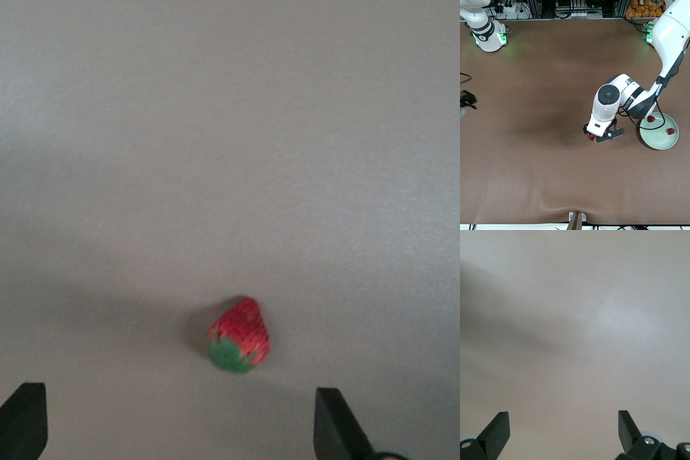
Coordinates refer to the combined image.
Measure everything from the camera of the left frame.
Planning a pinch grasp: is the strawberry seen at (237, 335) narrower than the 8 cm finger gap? yes
